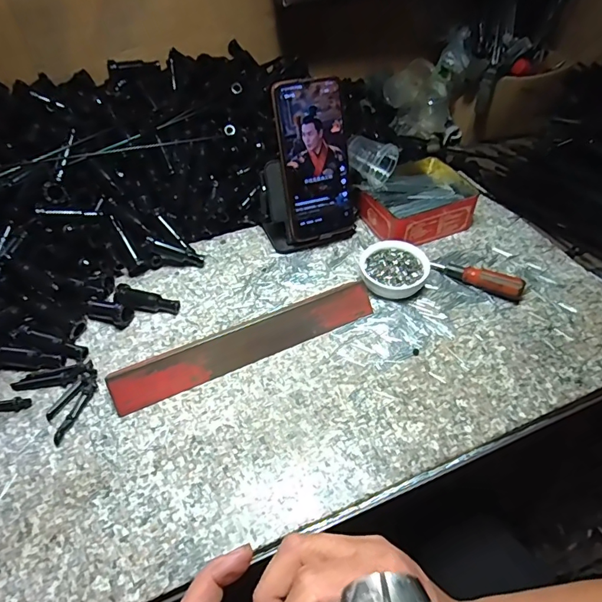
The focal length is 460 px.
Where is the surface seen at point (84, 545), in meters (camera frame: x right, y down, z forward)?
(-0.157, 0.177, 0.332)

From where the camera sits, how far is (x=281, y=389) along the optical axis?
0.417m

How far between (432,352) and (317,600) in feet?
0.910

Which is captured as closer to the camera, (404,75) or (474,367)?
(474,367)

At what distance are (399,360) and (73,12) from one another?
1.883ft

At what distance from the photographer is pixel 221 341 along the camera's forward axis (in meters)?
0.431

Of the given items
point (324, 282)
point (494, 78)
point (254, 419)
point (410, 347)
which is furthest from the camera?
point (494, 78)

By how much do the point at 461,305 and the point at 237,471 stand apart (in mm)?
284

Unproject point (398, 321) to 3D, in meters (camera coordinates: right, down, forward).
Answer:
(0.099, 0.021, 0.469)

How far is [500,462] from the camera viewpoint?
83.2cm

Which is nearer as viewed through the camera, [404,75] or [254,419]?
[254,419]

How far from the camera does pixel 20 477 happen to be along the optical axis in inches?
14.43

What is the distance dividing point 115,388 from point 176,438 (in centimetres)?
7.1

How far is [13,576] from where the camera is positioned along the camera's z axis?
31.8cm

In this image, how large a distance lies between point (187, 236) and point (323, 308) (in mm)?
208

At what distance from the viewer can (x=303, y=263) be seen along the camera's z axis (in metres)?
0.535

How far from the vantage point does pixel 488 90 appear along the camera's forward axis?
26.97 inches

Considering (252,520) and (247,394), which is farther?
(247,394)

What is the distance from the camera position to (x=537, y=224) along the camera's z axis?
62.4cm

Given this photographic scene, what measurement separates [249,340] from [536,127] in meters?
0.529

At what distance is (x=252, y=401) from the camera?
41.0cm

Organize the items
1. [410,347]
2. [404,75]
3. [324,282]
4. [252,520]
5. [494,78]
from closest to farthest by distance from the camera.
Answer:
[252,520] < [410,347] < [324,282] < [494,78] < [404,75]

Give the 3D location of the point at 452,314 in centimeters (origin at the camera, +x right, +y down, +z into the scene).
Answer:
(15.9, 1.4, 47.8)
